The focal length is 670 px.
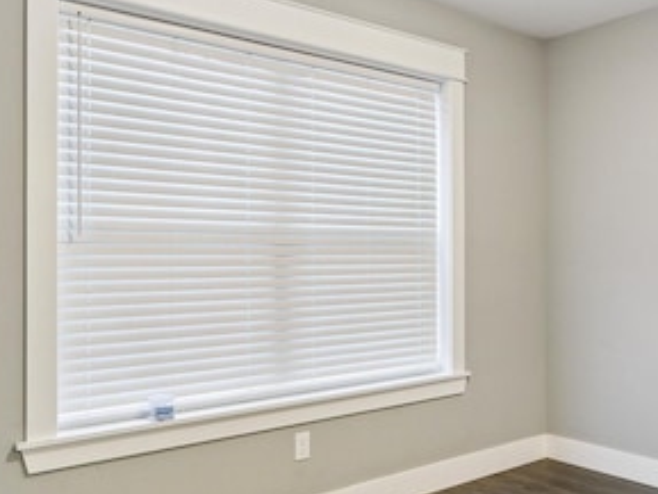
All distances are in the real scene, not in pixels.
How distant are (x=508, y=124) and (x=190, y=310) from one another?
6.95ft

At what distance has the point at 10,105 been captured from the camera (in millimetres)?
2460

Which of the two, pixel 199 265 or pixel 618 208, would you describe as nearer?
pixel 199 265

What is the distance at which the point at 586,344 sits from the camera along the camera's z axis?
12.1 ft

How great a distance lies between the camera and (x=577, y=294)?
377 cm

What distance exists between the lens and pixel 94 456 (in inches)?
100

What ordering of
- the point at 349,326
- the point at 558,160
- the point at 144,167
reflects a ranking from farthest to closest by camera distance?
the point at 558,160 > the point at 349,326 > the point at 144,167

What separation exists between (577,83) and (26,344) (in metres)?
3.09

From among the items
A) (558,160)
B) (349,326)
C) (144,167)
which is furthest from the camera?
(558,160)

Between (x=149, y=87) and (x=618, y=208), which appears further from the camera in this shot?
(x=618, y=208)

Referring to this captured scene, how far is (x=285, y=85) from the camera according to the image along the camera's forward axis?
3.08 meters

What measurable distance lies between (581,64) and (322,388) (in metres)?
2.36

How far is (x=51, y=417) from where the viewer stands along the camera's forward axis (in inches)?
97.1

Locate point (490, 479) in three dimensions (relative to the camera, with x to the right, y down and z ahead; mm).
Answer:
(900, 1283, 3573)

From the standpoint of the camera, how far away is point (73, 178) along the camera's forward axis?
2.59 meters

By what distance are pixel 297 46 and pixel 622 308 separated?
7.19 ft

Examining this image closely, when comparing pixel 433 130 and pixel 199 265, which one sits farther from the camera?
pixel 433 130

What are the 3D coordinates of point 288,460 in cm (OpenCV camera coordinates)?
(-16, 94, 299)

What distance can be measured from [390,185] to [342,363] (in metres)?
0.92

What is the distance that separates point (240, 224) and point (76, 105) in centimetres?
74

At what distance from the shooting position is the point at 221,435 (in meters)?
2.81

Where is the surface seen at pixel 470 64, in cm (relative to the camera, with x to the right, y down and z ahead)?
(79, -101, 364)

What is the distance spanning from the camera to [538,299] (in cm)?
393
